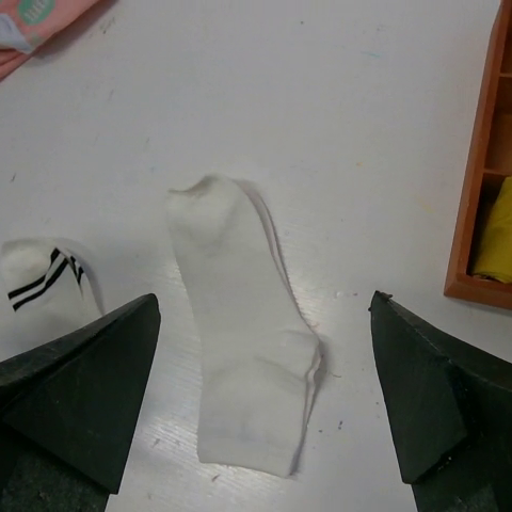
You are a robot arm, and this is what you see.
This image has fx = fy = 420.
Advance the TCP 6 cm along its approach direction: would it remain short of the white sock at x=260, y=349?
[1] No [2] Yes
Answer: 2
lateral delta fingertips to the white sock at x=260, y=349
Answer in centimeters.
Answer: left 0.9 cm
